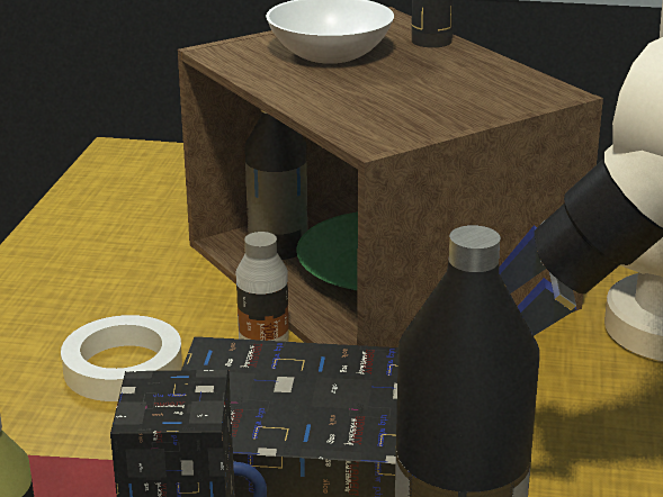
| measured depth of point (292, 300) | 127 cm |
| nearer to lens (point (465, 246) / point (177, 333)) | Point (465, 246) |
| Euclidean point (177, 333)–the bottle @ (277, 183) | 21 cm |
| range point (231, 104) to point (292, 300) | 23 cm |
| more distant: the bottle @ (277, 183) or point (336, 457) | The bottle @ (277, 183) |
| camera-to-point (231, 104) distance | 134 cm |
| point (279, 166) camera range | 130 cm |
